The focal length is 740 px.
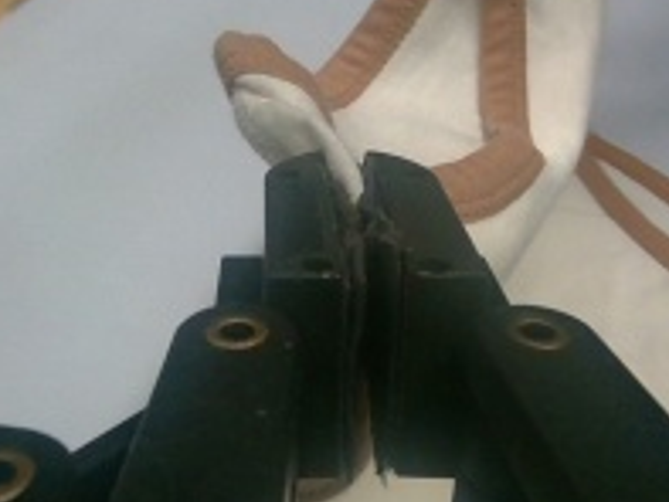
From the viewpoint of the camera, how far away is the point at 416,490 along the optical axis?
24.4 centimetres

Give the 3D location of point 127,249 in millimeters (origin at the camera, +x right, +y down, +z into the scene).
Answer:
(-90, -1, 314)

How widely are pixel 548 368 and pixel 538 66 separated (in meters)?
0.123

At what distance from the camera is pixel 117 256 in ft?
1.024

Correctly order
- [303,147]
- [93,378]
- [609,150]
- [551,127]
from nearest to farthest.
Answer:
[303,147], [551,127], [93,378], [609,150]

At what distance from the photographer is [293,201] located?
0.318ft

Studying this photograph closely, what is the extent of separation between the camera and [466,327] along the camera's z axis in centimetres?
8.0

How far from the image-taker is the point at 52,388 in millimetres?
272

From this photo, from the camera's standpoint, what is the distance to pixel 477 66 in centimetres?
17.4

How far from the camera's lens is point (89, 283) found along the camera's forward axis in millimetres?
303

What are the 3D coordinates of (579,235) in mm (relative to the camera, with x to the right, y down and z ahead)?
(98, -7, 306)

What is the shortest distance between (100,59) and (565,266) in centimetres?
27.4

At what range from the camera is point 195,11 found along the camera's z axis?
1.417ft

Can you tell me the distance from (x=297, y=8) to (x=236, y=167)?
5.37 inches

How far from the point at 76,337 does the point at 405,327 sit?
0.766 ft

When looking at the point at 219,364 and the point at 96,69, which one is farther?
the point at 96,69

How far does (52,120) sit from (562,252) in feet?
0.845

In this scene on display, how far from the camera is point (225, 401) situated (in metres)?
0.065

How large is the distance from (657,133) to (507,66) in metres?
0.203

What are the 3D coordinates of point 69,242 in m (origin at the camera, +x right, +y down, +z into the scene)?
(-0.117, -0.004, 0.318)

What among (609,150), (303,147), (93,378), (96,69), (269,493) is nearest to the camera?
(269,493)

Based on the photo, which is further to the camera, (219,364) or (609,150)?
(609,150)
